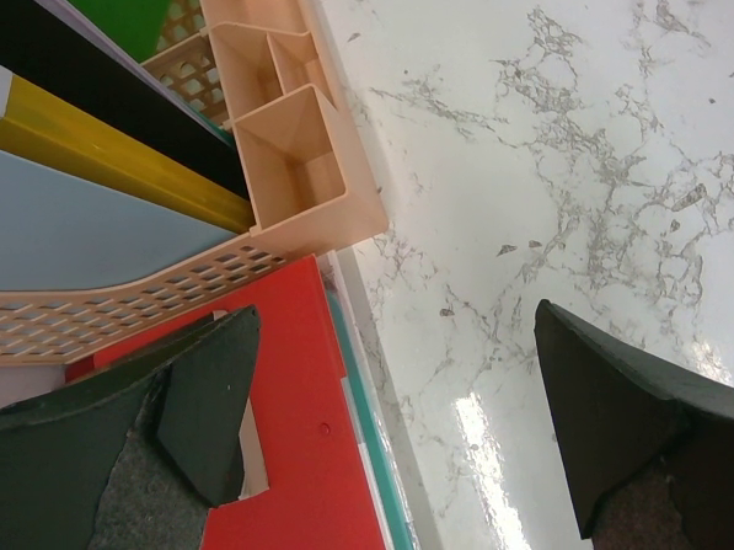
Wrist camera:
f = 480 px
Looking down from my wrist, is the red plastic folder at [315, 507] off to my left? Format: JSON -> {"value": true}
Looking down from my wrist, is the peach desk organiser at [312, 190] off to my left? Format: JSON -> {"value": true}
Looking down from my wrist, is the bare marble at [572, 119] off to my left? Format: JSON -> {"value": false}
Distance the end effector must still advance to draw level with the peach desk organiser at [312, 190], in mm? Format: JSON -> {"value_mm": 211}
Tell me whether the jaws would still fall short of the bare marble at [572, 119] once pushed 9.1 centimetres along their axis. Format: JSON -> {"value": true}
